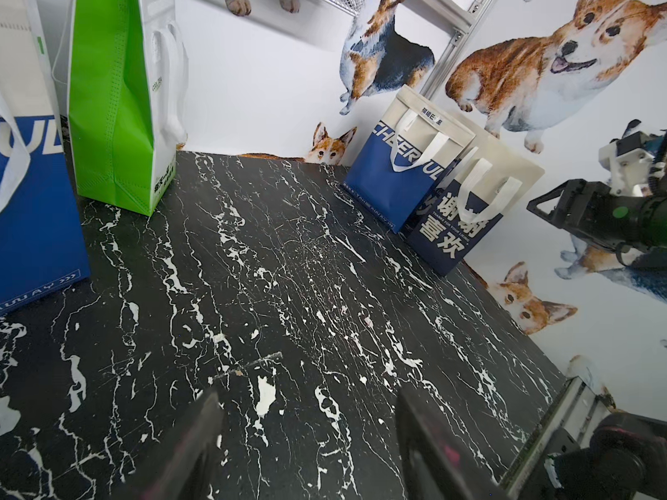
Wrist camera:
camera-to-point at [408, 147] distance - 64.8 cm.
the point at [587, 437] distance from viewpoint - 56.1 cm.
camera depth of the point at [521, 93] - 71.5 cm.
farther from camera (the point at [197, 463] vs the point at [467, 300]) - The point at [467, 300].
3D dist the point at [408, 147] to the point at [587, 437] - 62.1 cm.
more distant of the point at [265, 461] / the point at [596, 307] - The point at [596, 307].
